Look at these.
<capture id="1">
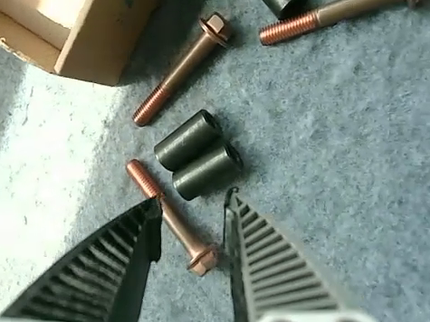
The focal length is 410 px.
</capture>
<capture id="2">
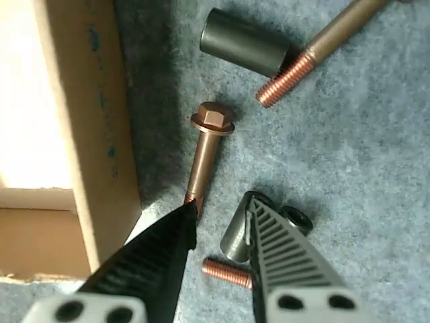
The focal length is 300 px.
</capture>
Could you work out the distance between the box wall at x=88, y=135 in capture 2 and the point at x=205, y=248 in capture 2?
The real-world distance between the box wall at x=88, y=135 in capture 2 and the point at x=205, y=248 in capture 2 is approximately 0.098 m.
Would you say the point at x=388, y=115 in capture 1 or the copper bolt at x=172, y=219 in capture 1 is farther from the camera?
Of the pair the point at x=388, y=115 in capture 1 and the copper bolt at x=172, y=219 in capture 1, the one farther out is the copper bolt at x=172, y=219 in capture 1.
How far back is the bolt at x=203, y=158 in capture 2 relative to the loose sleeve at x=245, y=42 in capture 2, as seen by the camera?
With the loose sleeve at x=245, y=42 in capture 2 set to zero depth, the bolt at x=203, y=158 in capture 2 sits at 0.024 m.
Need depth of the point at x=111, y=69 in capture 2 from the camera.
The distance between the lens and the point at x=111, y=69 in capture 2 is 0.132 m.
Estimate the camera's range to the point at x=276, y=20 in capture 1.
The distance from the camera to the point at x=276, y=20 in capture 1 is 0.208 m.
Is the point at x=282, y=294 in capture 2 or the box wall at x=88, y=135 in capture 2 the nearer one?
When the point at x=282, y=294 in capture 2 and the box wall at x=88, y=135 in capture 2 are compared by distance to the camera, the closer is the point at x=282, y=294 in capture 2.
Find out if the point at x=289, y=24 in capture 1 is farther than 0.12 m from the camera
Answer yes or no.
Yes
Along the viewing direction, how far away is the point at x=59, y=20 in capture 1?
The point at x=59, y=20 in capture 1 appears at a camera distance of 0.252 m.
